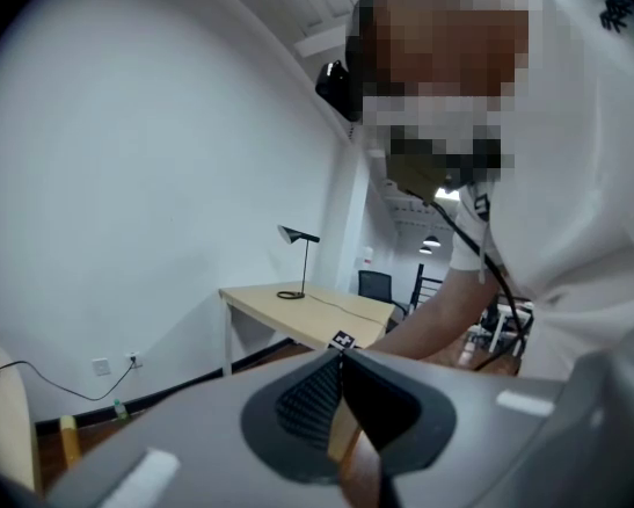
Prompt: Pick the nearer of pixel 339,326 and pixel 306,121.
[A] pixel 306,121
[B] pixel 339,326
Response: B

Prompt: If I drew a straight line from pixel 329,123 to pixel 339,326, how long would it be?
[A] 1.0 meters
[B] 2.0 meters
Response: B

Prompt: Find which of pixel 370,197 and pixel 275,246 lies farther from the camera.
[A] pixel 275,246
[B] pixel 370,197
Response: B

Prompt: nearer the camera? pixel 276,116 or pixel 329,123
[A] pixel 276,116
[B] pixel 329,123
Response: A

